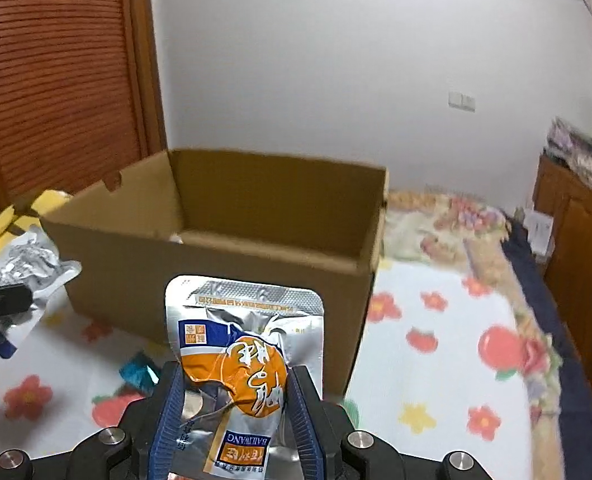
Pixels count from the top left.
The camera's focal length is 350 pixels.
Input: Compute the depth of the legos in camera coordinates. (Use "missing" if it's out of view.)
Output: missing
Input: Camera distance of pixel [76, 110]?
Output: Around 92 centimeters
Input: Locate the small teal packet and estimate the distance from the camera (cm). (Use "missing" if it's out of view.)
Output: [138, 370], 24 centimeters
Input: Give the depth of pixel [432, 140] relative to the camera.
Output: Around 196 centimeters
